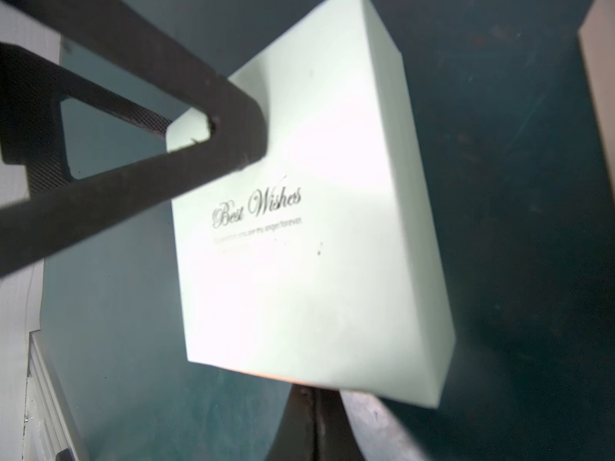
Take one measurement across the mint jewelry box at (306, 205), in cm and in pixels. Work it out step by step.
Real span ≈ 9.6 cm
Edge pixels: (289, 29), (325, 387)
Apparent span = √((325 − 289)² + (387 − 29)²) = 360 px
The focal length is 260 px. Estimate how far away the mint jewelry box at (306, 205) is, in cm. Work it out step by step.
Depth = focal length × real span / apparent span = 260 × 9.6 / 360 = 6.9 cm
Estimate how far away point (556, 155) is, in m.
0.07
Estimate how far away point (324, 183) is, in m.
0.07
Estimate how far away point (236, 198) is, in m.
0.09
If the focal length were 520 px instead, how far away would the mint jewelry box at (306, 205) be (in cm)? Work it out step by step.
Depth = focal length × real span / apparent span = 520 × 9.6 / 360 = 13.9 cm
